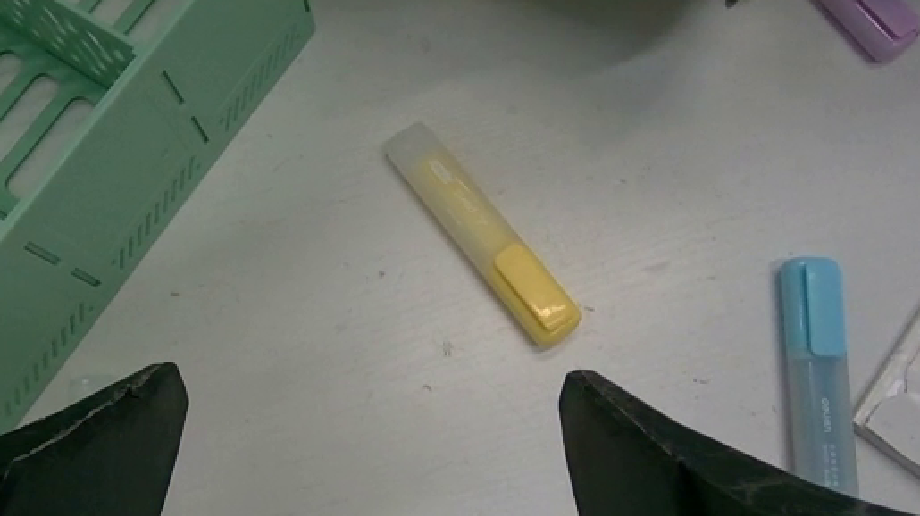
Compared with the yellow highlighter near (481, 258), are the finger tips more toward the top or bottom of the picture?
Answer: Bottom
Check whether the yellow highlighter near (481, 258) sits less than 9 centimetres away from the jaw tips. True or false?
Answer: False
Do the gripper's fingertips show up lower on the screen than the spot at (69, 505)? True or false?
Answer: False
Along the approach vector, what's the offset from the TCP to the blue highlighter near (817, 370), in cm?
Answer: Approximately 8.3 centimetres
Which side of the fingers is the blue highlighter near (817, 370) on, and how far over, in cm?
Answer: Right: 18.3 centimetres
